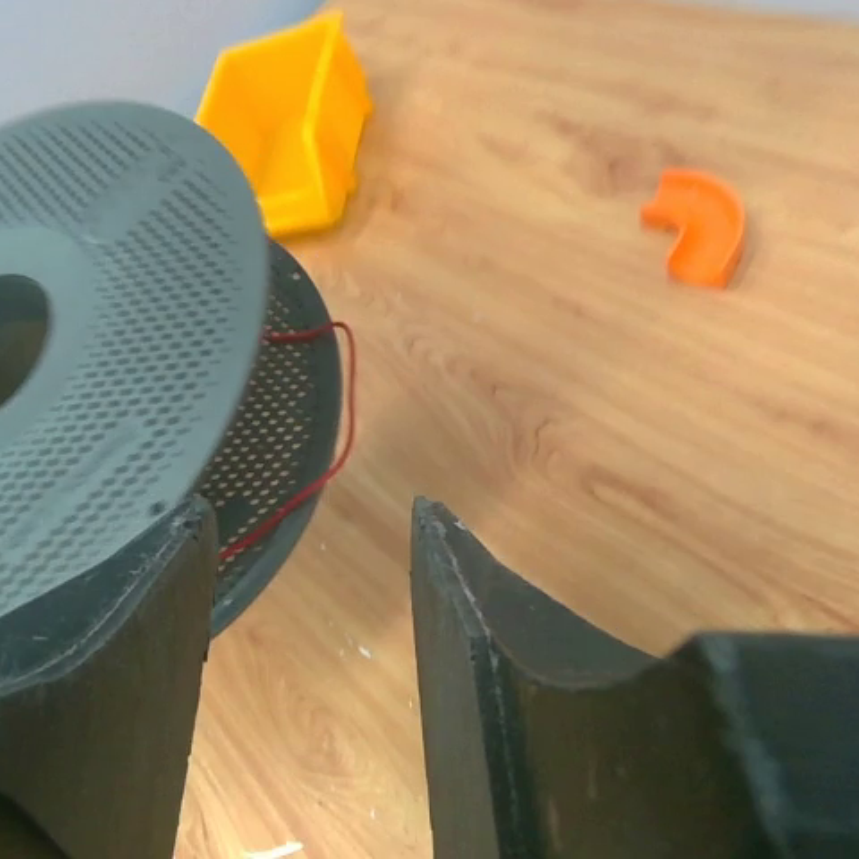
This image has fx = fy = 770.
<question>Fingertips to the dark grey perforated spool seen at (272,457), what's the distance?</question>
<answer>It measures 10.1 cm.</answer>
